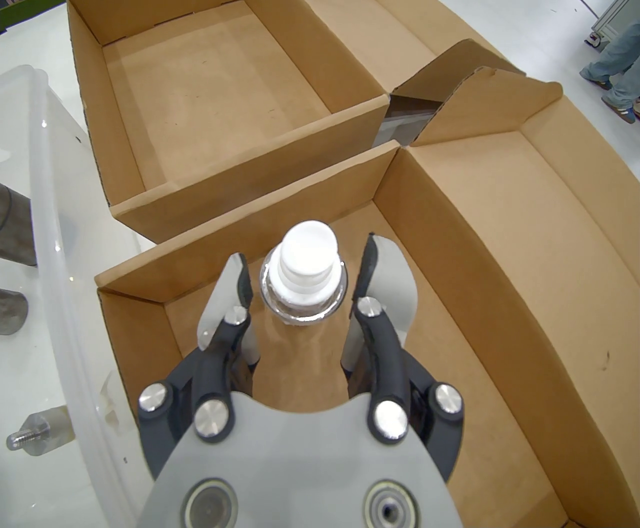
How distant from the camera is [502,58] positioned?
0.570 feet

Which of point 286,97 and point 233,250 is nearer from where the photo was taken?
point 233,250

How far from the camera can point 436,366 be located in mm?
179

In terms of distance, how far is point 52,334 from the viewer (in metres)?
0.09

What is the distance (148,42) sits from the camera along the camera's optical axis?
10.96 inches

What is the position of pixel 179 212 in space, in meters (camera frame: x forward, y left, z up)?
(0.167, 0.094, 0.029)

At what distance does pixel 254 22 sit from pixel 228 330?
0.39m

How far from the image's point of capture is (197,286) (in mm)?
189

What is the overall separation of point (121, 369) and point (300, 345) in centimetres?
11.0

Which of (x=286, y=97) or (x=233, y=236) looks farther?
(x=286, y=97)

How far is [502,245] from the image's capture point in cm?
14.5

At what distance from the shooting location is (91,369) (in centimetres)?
9.5

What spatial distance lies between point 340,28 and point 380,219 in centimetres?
17.6

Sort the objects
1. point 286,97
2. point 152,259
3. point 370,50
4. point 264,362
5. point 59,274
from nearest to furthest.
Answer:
point 59,274 → point 152,259 → point 264,362 → point 370,50 → point 286,97

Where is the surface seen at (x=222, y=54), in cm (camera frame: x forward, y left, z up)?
(27.2, 10.6, 23.6)

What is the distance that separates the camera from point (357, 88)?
197 millimetres

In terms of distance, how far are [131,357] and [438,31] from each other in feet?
1.59

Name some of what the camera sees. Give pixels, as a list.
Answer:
- shiny metal collar [301,315]
